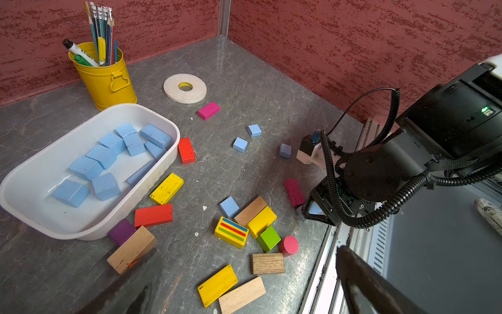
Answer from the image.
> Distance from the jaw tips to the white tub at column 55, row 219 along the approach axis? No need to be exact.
15 centimeters ahead.
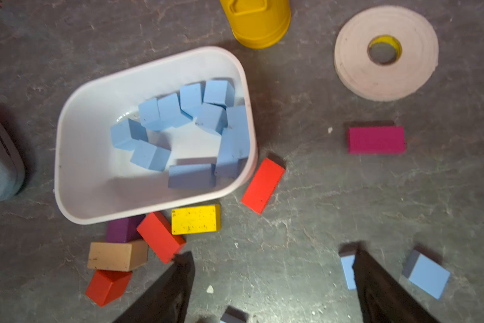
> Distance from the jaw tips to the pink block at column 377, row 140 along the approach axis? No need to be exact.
15 centimeters ahead.
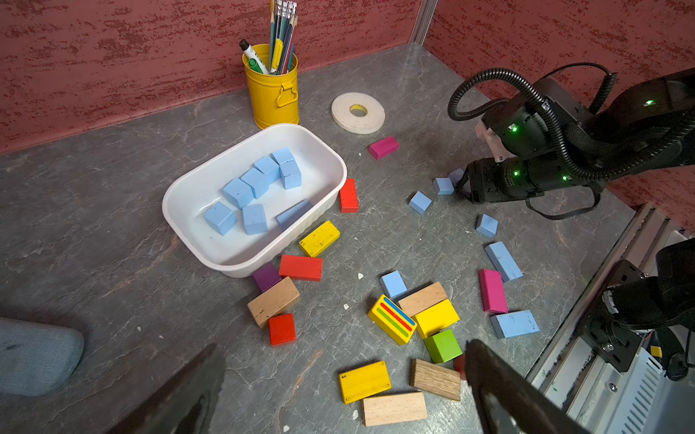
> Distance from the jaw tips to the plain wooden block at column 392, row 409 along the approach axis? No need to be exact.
10 centimeters ahead.
